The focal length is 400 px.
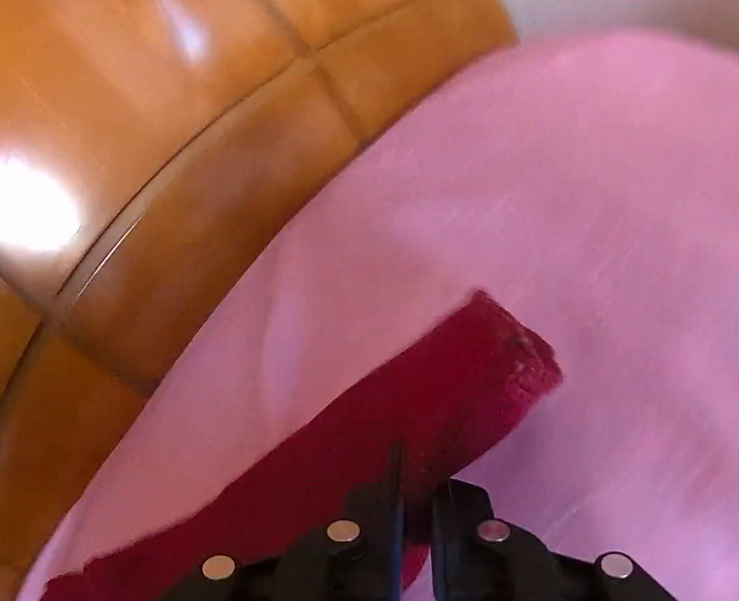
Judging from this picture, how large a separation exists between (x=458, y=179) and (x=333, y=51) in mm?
311

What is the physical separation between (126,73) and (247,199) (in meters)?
0.23

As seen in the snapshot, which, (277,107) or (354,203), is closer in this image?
(354,203)

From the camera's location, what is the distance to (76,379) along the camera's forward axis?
1.294ft

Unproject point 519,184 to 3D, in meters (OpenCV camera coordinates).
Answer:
(0.104, -0.086, 0.263)

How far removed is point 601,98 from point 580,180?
132 millimetres

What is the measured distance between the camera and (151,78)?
0.35 metres

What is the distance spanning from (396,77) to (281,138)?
197 millimetres

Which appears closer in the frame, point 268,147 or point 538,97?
point 538,97

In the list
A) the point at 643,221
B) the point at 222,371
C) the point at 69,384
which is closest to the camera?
the point at 643,221

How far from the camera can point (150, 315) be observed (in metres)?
0.44

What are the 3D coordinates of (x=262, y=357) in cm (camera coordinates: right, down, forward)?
(-8.3, 4.2, 29.9)

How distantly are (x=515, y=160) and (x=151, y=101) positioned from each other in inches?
15.18

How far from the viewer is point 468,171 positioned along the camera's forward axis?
1.001 ft

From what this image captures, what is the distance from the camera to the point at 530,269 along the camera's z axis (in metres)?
0.21

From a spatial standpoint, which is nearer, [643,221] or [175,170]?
[643,221]

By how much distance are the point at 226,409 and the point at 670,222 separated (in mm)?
329

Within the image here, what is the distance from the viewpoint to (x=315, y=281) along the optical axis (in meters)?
0.32

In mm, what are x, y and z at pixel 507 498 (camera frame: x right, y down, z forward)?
(57, 81, 144)

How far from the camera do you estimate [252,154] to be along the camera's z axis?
1.506ft

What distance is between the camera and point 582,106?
28.8 centimetres

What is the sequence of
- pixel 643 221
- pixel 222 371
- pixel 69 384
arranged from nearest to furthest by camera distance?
1. pixel 643 221
2. pixel 222 371
3. pixel 69 384

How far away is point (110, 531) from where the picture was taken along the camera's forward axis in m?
0.27
